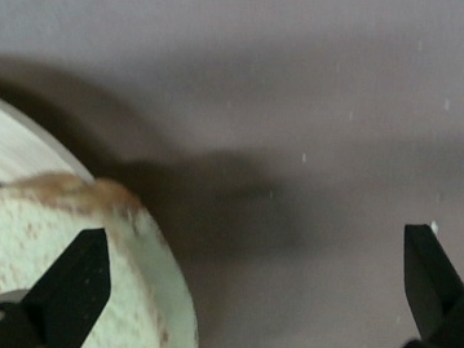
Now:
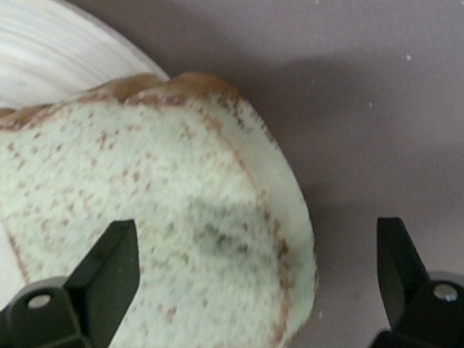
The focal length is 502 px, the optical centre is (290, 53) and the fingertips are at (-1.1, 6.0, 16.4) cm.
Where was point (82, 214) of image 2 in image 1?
[12, 284]
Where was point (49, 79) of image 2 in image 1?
out of view
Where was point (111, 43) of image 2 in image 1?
[44, 140]
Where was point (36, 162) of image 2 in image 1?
out of view
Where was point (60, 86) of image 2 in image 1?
[2, 167]
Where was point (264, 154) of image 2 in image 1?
[154, 258]
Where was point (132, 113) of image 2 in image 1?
[51, 213]
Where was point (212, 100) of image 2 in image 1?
[114, 211]
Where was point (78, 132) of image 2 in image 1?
[9, 220]
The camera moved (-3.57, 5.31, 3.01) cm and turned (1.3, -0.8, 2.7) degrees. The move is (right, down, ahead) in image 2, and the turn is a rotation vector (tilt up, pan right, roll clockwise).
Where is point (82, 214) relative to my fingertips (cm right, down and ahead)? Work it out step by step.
In image 1: (12, 284)
Lens distortion: small
With the camera's turn undone = (12, 284) rotated by (-1.3, 0.8, -2.7) degrees = (30, 309)
Parallax in y = 309 − 214 = 95 px
Pixels from centre = 309 − 53 = 256 px
Depth = (focal length × move down − pixels from centre × move ahead) ÷ parallax = (502 × 5.31 − 256 × 3.01) ÷ 95 = (2665.62 − 770.56) ÷ 95 = 1895.06 ÷ 95 = 19.9 cm
Right of the camera = (x − centre x) × depth ÷ focal length = (82 − 290) × 19.9 ÷ 502 = -8.2 cm
Down from the camera = (y − centre y) × depth ÷ focal length = (214 − 53) × 19.9 ÷ 502 = 6.4 cm
From the fingertips = (right, down, depth) − fingertips = (-8.2, 6.4, 19.9) − (-1.1, 6.0, 16.4) = (-7.1, 0.4, 3.5) cm
Between the fingers? no
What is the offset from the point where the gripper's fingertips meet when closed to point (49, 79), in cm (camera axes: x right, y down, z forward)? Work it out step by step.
In image 1: out of view, so can't triangulate
Depth ≈ 20.9 cm
Right of the camera = (x − centre x) × depth ÷ focal length = (49 − 290) × 20.9 ÷ 502 = -10.0 cm
Down from the camera = (y − centre y) × depth ÷ focal length = (79 − 53) × 20.9 ÷ 502 = 1.1 cm
From the fingertips = (right, down, depth) − fingertips = (-10.0, 1.1, 20.9) − (-1.1, 6.0, 16.4) = (-8.9, -4.9, 4.5) cm
Between the fingers? no
